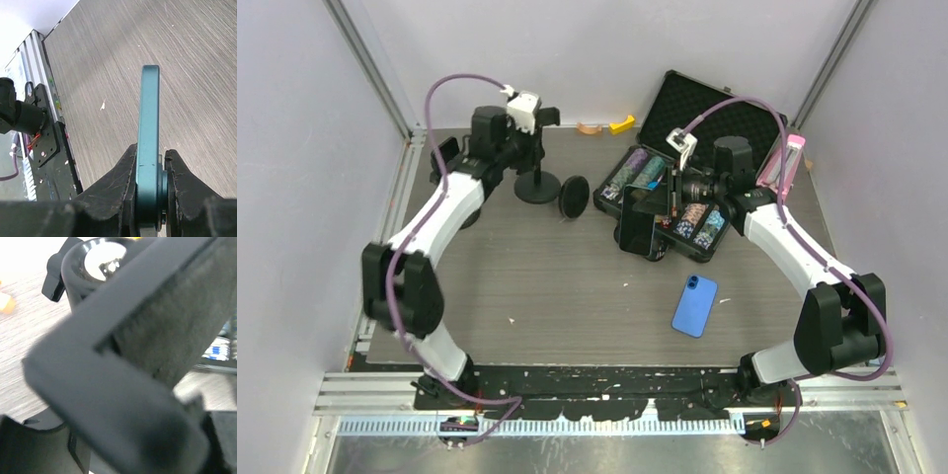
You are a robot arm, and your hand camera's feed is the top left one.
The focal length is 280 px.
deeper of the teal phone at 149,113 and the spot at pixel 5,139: the spot at pixel 5,139
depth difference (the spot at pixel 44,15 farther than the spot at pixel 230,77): 42.1 centimeters
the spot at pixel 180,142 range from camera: 39.8 centimeters
